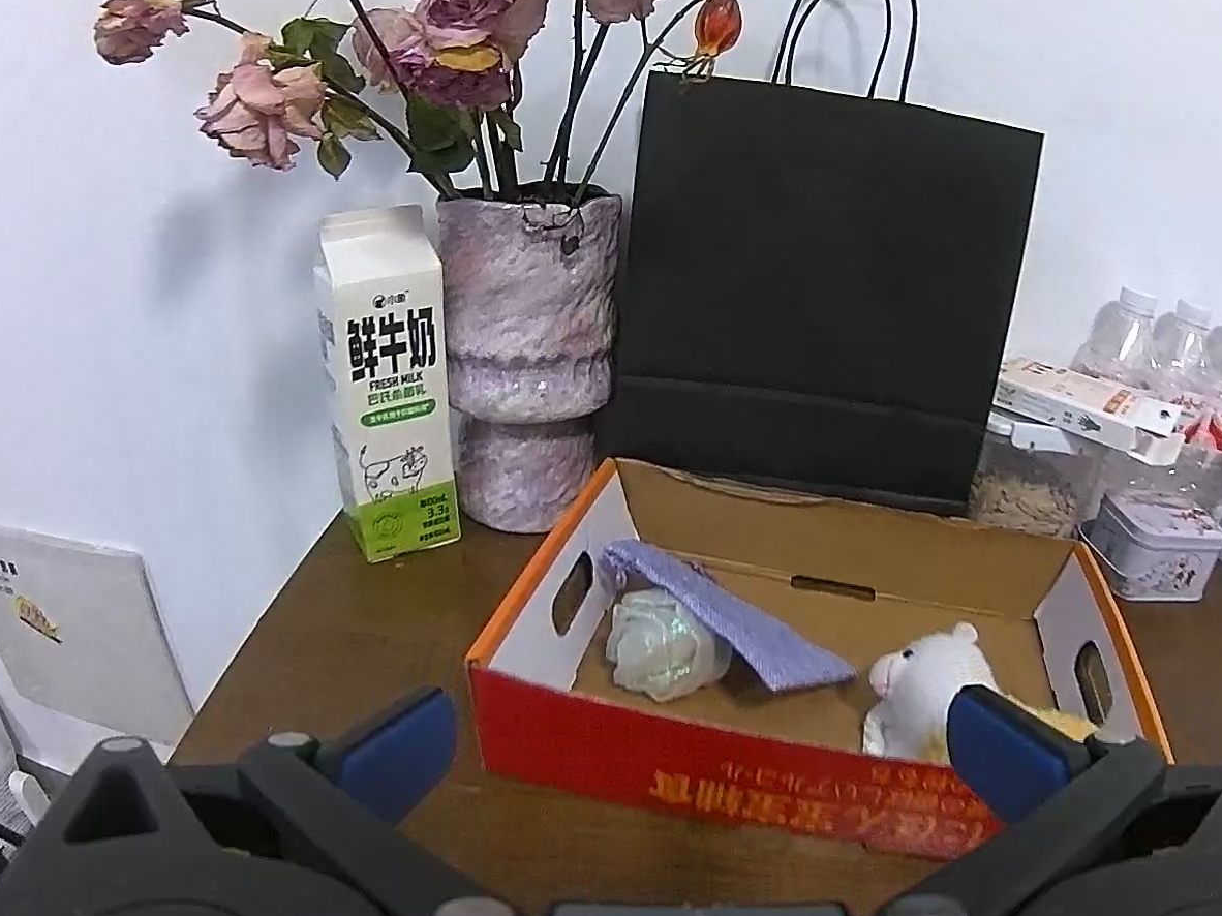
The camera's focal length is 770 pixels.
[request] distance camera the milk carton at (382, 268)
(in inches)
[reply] About 16.7 inches.
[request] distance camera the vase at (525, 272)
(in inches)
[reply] About 17.7 inches.
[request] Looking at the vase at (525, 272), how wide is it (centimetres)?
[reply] roughly 10.9 centimetres
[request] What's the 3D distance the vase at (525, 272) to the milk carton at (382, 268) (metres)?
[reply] Just about 0.089 metres.
